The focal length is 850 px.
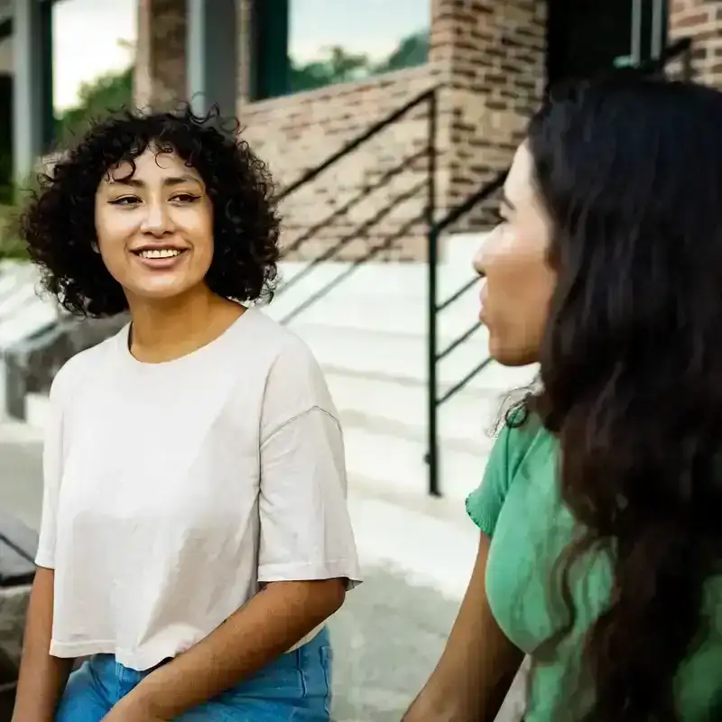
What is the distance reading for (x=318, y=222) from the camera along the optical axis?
5.56m

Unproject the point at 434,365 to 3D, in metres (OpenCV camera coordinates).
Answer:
(0.28, 0.02, 3.21)

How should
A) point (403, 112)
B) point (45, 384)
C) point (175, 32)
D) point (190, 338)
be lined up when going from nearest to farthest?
point (190, 338) < point (403, 112) < point (45, 384) < point (175, 32)

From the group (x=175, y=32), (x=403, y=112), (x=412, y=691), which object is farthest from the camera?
(x=175, y=32)

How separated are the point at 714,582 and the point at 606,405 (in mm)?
171

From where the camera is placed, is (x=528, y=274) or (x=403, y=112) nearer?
(x=528, y=274)

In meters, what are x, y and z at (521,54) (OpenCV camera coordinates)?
(0.96, -1.84, 5.07)

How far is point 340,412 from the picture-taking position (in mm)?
3803

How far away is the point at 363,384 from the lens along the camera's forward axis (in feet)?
12.5

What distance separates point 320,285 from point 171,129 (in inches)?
155

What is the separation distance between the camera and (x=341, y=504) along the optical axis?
107 centimetres

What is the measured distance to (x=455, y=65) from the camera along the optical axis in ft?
15.7

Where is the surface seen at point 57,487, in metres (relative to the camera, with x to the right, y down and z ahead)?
(-0.42, 0.18, 1.17)

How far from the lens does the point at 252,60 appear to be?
5988 millimetres

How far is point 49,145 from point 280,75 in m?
4.79

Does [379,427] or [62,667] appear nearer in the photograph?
[62,667]

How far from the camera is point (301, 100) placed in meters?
5.68

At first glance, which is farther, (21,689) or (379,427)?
(379,427)

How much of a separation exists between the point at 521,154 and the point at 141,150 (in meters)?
0.56

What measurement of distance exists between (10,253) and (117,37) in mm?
2901

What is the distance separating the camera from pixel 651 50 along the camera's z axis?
4.08 metres

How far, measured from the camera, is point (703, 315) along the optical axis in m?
0.67

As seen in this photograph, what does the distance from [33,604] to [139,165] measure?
0.64m
